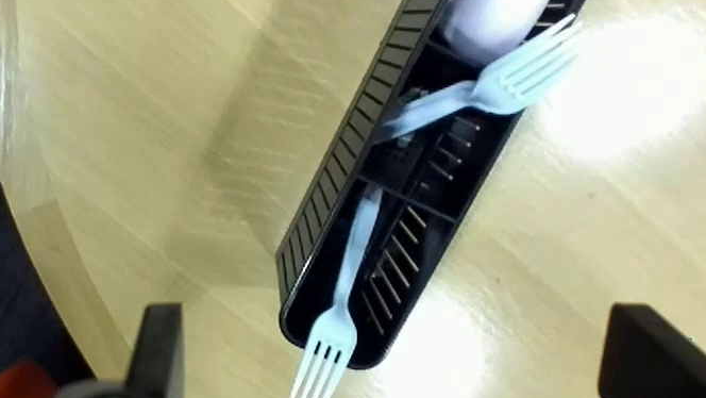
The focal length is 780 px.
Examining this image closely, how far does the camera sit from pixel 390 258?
0.436 meters

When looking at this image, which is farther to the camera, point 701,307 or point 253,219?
point 701,307

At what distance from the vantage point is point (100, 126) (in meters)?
0.459

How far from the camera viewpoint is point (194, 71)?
46.1cm

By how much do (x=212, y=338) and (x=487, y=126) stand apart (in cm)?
22.8

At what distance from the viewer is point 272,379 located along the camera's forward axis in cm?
52.1

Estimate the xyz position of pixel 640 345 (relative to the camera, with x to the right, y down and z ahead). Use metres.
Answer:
(0.052, 0.027, 0.151)

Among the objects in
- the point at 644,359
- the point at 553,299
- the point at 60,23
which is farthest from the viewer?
the point at 553,299

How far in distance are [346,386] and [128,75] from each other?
9.90 inches

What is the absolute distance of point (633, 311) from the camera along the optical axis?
0.506ft

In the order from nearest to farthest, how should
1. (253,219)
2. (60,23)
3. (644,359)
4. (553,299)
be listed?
1. (644,359)
2. (60,23)
3. (253,219)
4. (553,299)

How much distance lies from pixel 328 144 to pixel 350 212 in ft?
0.187

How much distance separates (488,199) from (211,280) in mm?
184

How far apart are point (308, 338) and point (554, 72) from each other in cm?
17.3

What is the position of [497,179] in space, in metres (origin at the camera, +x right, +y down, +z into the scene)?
(0.089, -0.012, 0.510)

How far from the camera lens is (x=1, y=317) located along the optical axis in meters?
1.024

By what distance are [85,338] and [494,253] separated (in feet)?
0.899

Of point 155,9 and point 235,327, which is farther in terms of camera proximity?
point 235,327

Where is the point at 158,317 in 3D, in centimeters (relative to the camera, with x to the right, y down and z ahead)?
(-3.7, 2.2, 14.3)

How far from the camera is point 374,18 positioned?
1.544 feet

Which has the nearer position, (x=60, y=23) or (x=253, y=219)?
(x=60, y=23)

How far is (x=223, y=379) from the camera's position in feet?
1.689

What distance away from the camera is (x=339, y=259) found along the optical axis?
43.9cm
